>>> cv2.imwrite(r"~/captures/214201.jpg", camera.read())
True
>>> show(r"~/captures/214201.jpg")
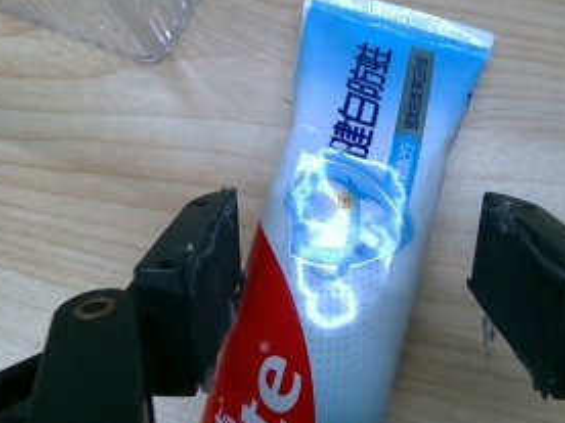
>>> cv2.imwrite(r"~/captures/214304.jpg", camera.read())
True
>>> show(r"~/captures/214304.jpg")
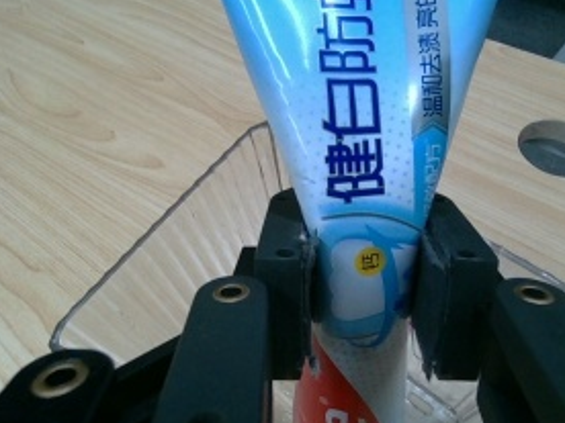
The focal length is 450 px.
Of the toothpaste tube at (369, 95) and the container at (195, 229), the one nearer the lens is the toothpaste tube.
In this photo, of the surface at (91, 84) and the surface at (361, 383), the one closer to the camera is the surface at (361, 383).
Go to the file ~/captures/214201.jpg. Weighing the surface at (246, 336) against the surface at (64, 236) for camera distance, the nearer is the surface at (246, 336).
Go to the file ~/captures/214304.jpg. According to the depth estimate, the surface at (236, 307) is 7.0 cm from the camera.
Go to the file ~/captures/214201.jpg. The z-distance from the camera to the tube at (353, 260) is 10.6 cm.
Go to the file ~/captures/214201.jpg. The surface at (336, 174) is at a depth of 11.1 cm.
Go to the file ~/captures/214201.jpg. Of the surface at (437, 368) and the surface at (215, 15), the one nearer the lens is the surface at (437, 368).
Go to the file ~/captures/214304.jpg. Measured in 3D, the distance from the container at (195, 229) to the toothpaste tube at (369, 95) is 19.1 cm.
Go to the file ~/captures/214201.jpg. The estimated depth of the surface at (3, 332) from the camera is 13.5 cm.
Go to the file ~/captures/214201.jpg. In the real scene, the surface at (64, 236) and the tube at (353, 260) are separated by 8.9 cm, point to point.
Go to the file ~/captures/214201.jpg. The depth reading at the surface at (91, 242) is 13.8 cm.
